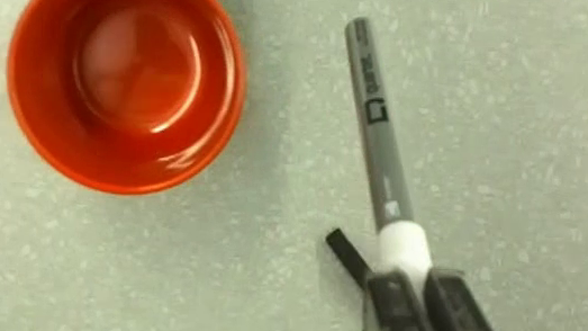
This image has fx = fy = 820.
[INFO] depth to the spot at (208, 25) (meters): 0.34
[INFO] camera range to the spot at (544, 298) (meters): 0.43
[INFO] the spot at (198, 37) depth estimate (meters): 0.38
